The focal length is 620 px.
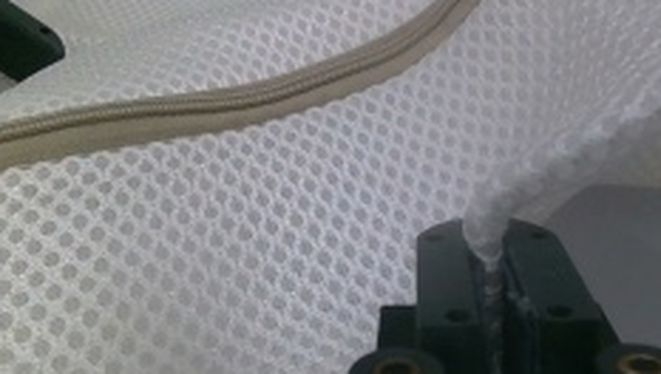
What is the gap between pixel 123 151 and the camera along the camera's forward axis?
16.6cm

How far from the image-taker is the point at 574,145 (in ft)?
0.308

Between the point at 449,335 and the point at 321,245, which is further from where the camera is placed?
the point at 321,245

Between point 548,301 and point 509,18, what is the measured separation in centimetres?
10.6

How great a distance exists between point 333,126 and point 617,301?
0.288 feet

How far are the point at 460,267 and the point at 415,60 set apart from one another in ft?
0.290

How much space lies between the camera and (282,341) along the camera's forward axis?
128mm

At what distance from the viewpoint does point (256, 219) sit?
0.488 feet

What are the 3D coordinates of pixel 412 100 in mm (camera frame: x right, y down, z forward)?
(22, -22, 161)

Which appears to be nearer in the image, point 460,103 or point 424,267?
point 424,267

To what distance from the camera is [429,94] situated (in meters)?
0.160

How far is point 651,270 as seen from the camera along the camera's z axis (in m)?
0.154

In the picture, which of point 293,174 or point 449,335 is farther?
point 293,174

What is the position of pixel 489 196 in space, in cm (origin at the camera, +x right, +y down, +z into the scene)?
(2.8, 0.2, 10.6)

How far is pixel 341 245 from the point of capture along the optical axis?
138mm

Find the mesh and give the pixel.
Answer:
[622,109]

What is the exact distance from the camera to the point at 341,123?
0.162 metres
